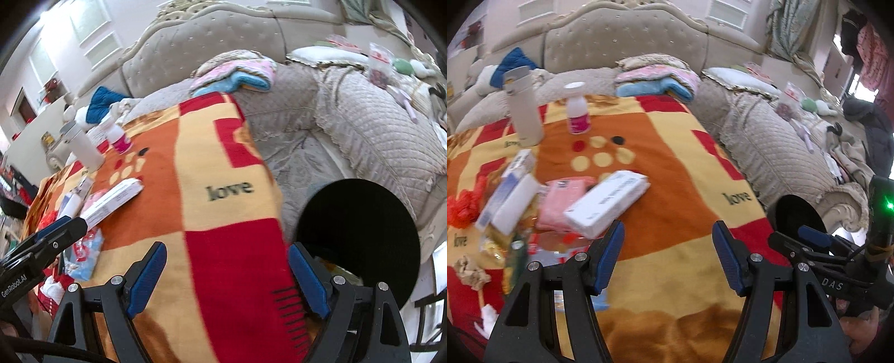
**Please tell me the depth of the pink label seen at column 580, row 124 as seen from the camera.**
304 mm.

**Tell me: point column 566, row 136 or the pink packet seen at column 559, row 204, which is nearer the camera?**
The pink packet seen at column 559, row 204.

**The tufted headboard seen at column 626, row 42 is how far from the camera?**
1011 mm.

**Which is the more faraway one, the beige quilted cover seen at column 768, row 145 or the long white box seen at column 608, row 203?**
The beige quilted cover.

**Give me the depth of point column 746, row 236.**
220 mm.

